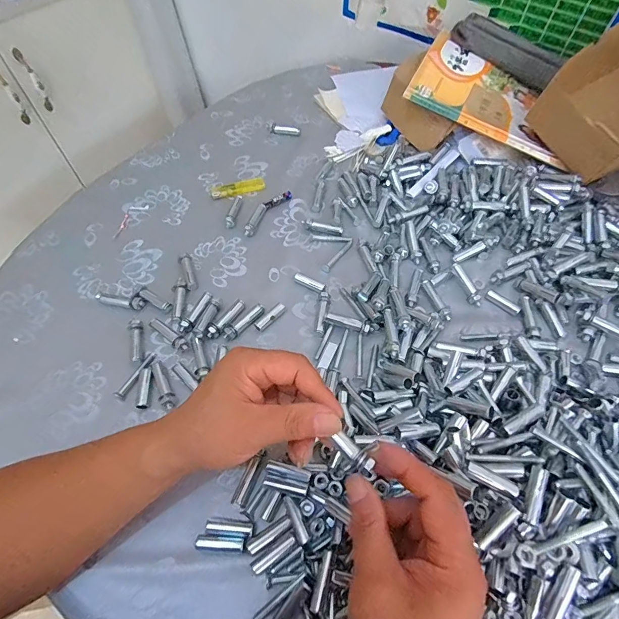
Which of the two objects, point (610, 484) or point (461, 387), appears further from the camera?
point (461, 387)

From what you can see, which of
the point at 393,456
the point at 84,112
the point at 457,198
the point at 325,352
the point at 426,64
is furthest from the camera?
the point at 84,112

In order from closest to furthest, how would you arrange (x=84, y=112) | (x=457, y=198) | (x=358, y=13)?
(x=457, y=198)
(x=358, y=13)
(x=84, y=112)

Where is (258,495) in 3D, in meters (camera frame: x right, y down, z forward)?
(-0.044, 0.159, 0.327)

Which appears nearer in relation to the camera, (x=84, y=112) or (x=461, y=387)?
(x=461, y=387)

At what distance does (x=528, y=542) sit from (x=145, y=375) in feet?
1.171

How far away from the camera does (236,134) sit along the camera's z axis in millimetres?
611

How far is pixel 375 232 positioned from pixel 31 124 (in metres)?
0.955

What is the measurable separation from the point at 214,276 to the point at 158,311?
75 mm

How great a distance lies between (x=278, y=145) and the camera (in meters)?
0.593

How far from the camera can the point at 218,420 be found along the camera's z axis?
25.1 centimetres

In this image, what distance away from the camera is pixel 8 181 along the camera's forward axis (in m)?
0.957

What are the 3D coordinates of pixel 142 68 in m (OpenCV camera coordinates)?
(-0.474, -0.685, 1.080)

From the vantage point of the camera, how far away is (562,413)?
31.3cm

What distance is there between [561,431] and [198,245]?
16.86 inches

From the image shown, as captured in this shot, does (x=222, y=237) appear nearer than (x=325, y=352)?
No

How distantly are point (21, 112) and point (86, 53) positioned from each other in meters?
0.225

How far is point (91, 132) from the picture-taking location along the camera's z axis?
1.053 meters

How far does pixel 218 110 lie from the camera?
0.638 meters

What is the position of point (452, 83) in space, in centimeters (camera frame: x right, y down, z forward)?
(20.7, -32.9, 55.3)

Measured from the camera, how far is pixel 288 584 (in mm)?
292

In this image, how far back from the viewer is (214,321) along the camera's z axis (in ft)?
1.362

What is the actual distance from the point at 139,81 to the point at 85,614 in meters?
1.232
